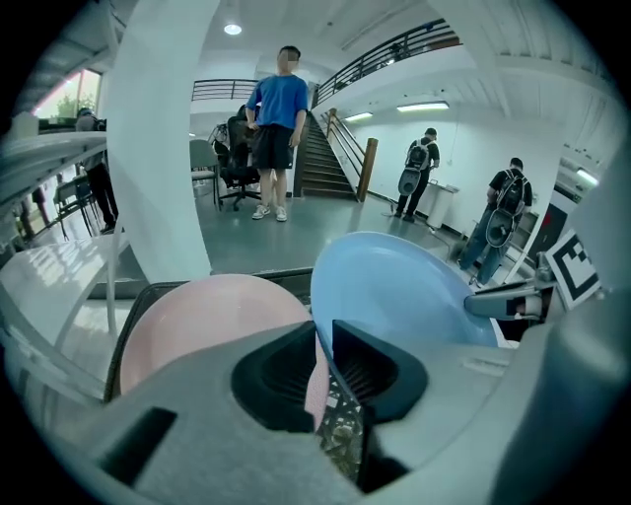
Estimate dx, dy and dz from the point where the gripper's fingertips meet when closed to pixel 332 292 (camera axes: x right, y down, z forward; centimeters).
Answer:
(0.4, -0.8, 3.5)

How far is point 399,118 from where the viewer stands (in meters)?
2.678

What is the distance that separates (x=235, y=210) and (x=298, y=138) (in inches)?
40.81

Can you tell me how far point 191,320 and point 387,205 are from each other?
3.456 m

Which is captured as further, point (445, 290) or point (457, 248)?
point (457, 248)

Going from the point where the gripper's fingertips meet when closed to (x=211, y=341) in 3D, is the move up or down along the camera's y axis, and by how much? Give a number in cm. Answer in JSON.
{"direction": "down", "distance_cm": 7.5}

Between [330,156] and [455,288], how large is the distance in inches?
153.54

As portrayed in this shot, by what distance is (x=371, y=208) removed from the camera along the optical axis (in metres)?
2.548

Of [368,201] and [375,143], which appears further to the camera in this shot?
[368,201]

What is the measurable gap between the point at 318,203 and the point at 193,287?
216.6 cm

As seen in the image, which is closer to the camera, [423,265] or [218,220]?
[423,265]

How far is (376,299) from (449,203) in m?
2.950

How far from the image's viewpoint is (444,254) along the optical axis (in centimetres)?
158.3

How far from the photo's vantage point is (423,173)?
1.994 metres

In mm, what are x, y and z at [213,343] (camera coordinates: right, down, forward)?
(-146, 131, 154)

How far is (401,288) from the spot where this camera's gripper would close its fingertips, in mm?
116

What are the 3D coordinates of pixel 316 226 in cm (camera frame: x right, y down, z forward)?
(-4.0, -22.2, 152.0)

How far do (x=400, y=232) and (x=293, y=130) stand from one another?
1690 mm

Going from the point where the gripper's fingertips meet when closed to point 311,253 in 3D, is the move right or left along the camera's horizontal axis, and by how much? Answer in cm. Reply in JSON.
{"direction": "left", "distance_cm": 8.0}

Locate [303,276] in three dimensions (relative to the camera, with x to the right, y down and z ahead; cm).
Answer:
(-3.7, 6.1, 30.8)

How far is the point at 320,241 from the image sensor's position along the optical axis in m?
1.279

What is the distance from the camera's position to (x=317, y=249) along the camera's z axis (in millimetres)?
1165

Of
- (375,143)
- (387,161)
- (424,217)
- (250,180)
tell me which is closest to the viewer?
(250,180)

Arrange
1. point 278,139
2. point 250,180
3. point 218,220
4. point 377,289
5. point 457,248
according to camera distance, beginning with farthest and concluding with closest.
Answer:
point 457,248
point 250,180
point 218,220
point 278,139
point 377,289

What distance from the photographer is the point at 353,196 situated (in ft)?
9.578

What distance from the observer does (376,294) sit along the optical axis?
16.0 cm

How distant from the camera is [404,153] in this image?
9.368 feet
